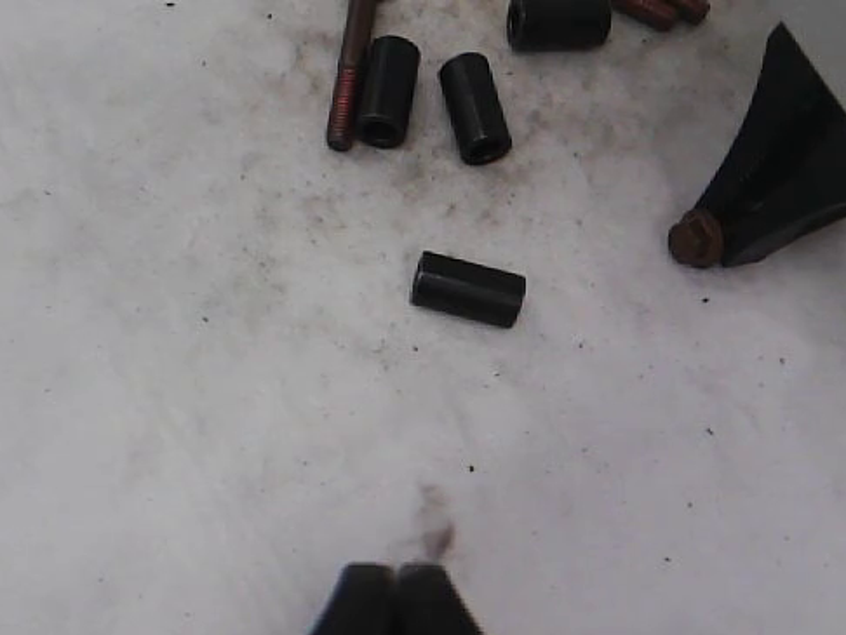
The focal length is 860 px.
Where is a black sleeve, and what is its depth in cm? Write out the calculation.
Position in the image: (469, 289)
Endpoints: (415, 276), (521, 304)
Span in pixels = √((521 - 415)² + (304 - 276)²) = 110 px
Real span ≈ 3.4 cm
Distance from the camera = focal length · real span / span in pixels = 860 · 3.4 / 110 = 26.6 cm
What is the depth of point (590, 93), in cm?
31.5
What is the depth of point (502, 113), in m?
0.29
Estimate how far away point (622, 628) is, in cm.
25.3
